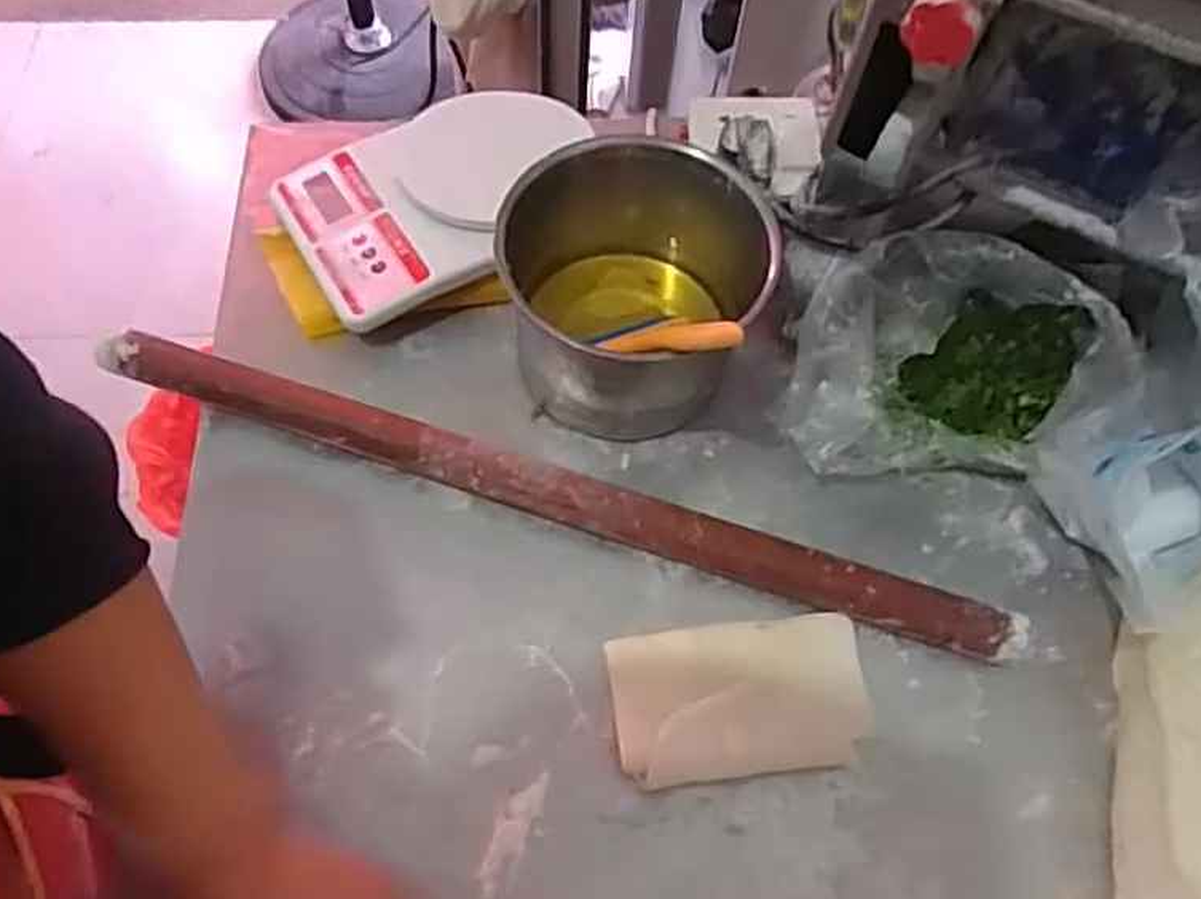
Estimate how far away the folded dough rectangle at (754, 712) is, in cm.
48.2
